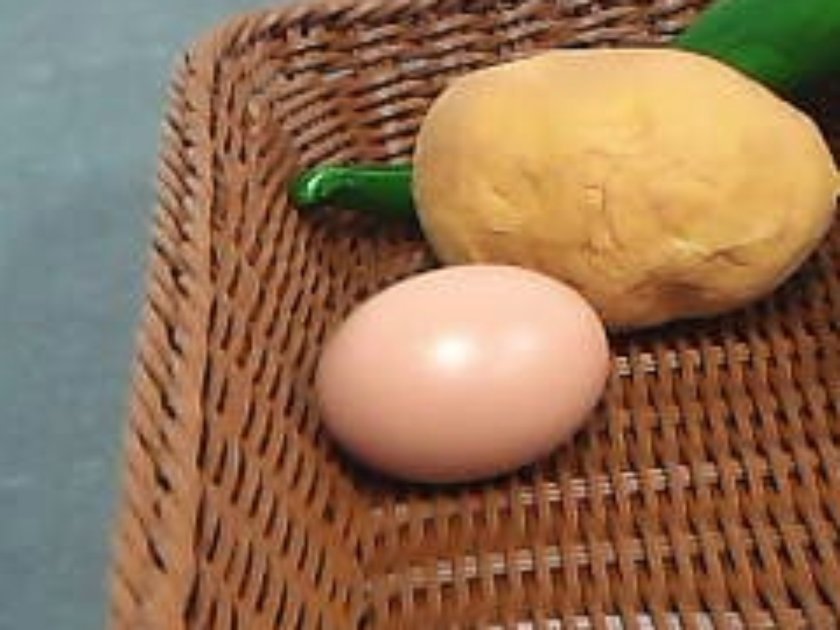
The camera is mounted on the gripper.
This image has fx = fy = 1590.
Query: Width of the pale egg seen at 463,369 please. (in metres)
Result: 0.059 metres
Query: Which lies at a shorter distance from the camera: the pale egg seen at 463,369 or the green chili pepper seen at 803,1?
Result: the pale egg
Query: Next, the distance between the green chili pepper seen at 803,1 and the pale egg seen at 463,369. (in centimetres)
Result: 14.4 centimetres
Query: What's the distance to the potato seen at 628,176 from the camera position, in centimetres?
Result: 33.3 centimetres
